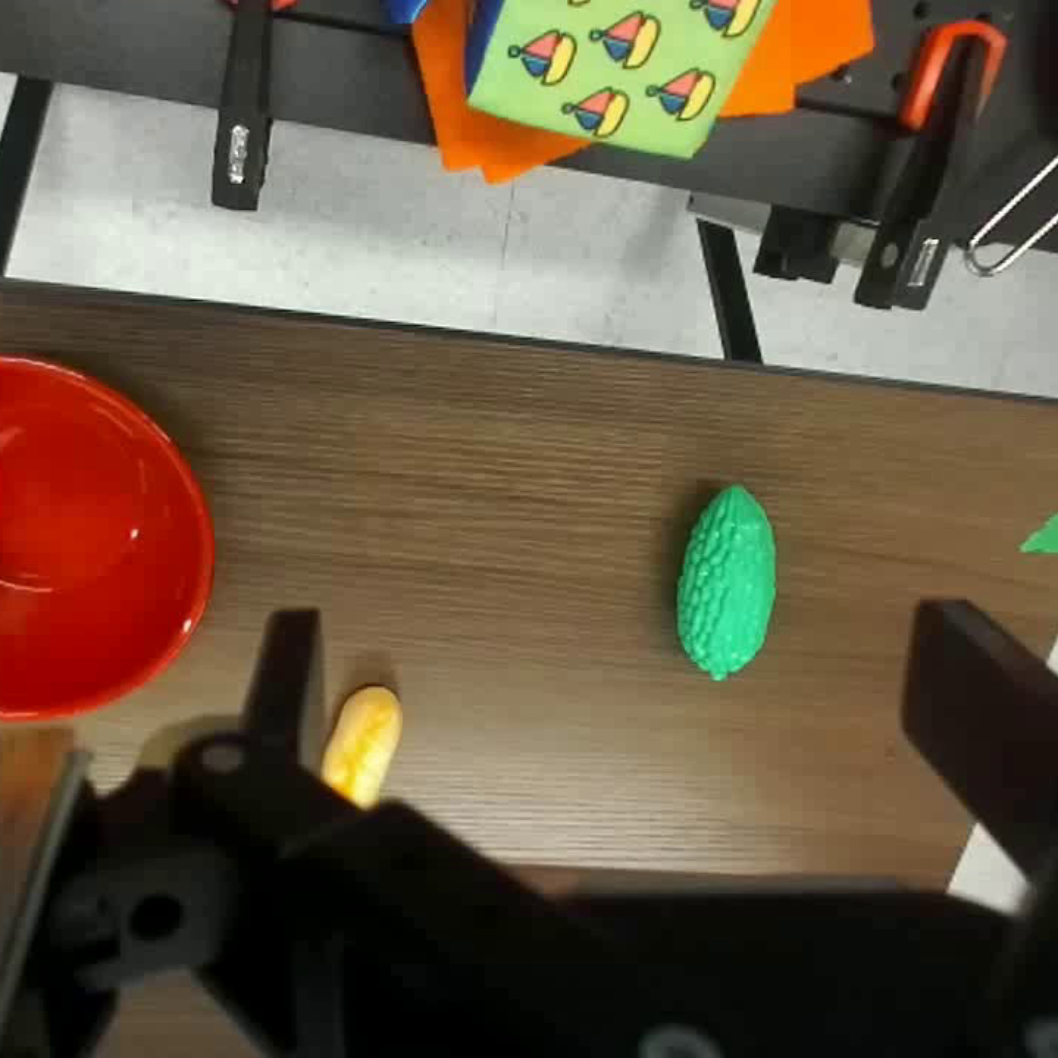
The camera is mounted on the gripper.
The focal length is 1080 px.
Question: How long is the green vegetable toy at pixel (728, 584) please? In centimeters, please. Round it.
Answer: around 9 centimeters

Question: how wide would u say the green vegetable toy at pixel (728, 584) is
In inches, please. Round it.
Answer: around 2 inches

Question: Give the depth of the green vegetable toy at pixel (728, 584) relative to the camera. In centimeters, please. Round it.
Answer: around 50 centimeters

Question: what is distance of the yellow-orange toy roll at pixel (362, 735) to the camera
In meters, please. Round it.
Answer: around 0.52 meters

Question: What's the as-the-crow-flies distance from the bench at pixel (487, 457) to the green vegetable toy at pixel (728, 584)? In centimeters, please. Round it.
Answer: around 13 centimeters

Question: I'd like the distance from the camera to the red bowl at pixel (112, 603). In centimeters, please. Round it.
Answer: around 49 centimeters

